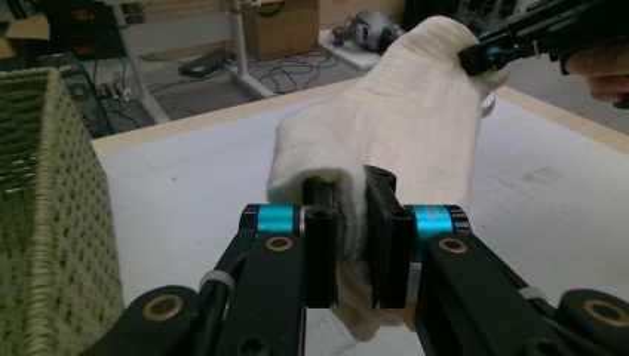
For this image, determine the depth of point x=82, y=202. No need to be exact.

approximately 22 centimeters

which one closer to camera, point x=468, y=20 or point x=533, y=73?

point x=533, y=73

I'm wondering how far point x=162, y=193 is from point x=533, y=73. No need to be exact.

approximately 290 centimeters

camera to point x=20, y=30 distance pls
No need to be exact.

approximately 192 centimeters

Please report the distance between the lens and point x=215, y=241. No need to be exact.

approximately 29 centimeters

Which object has the greater depth, point x=255, y=131 or point x=162, y=193?

point x=255, y=131

How far is point x=82, y=202 located from point x=20, y=30? No need to be exact.

approximately 250 centimeters

